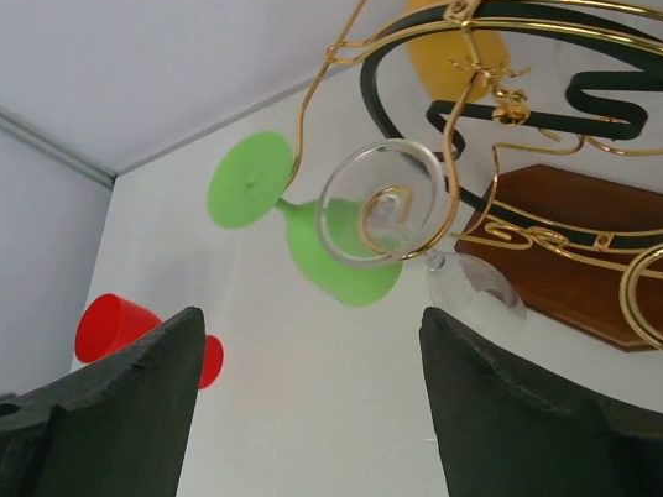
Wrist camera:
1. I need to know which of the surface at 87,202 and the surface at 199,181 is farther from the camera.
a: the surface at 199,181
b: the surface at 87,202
b
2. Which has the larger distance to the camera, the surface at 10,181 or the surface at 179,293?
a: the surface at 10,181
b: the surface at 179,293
a
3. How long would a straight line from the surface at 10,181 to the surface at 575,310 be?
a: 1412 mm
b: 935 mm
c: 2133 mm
b
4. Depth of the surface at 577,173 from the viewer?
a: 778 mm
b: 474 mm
b
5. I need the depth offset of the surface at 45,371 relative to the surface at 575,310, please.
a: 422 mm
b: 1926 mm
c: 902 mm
a
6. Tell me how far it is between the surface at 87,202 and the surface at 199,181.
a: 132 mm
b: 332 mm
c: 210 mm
b
